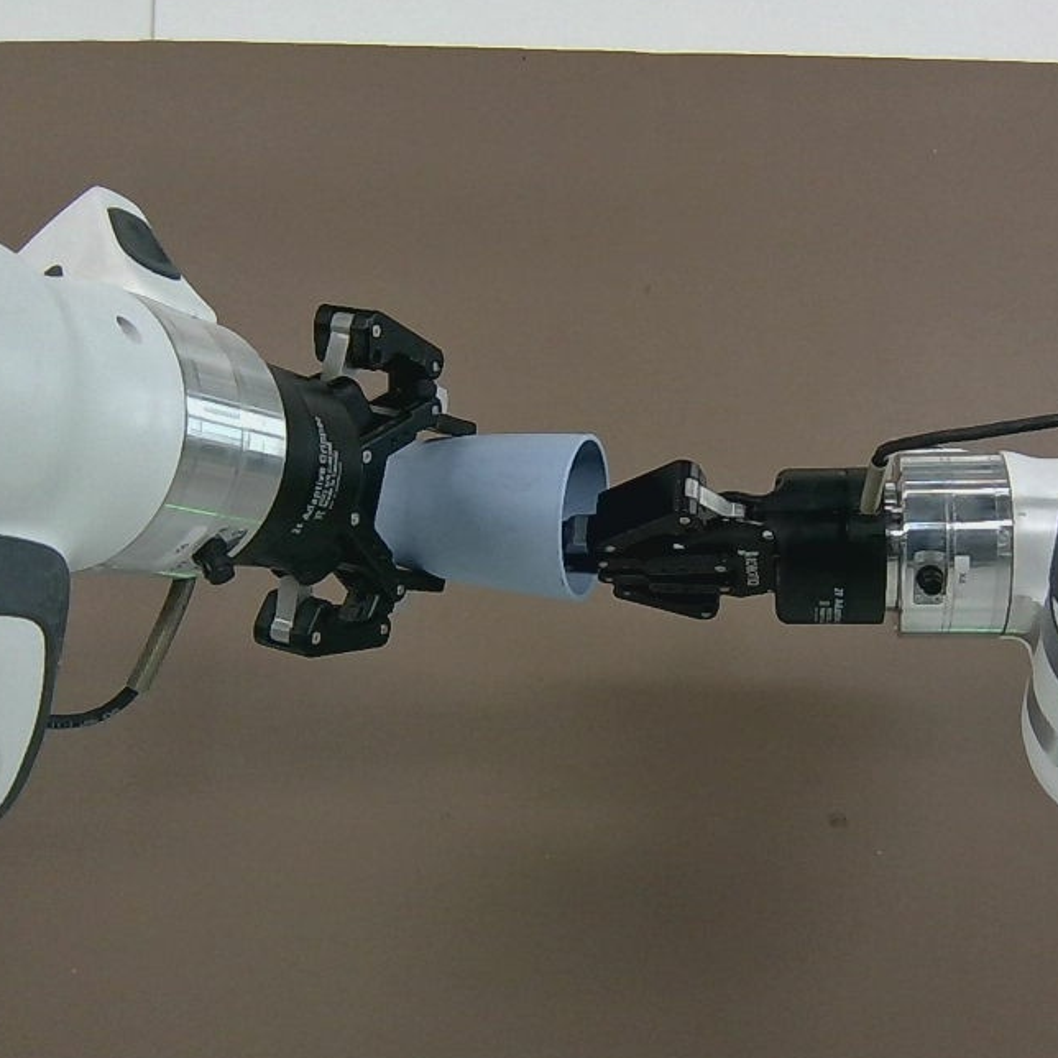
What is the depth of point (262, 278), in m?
0.874
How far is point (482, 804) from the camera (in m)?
0.840
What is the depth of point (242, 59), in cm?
88.2
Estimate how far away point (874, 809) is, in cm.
83.9
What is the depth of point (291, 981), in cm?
81.8
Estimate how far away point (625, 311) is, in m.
0.874
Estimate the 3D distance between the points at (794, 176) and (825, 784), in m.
0.474
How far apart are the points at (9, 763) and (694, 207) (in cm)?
70.8
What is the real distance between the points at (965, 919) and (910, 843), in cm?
6.9
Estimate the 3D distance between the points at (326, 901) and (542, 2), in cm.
71.9
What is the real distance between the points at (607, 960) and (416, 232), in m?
0.577
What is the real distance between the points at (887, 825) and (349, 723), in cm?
41.2
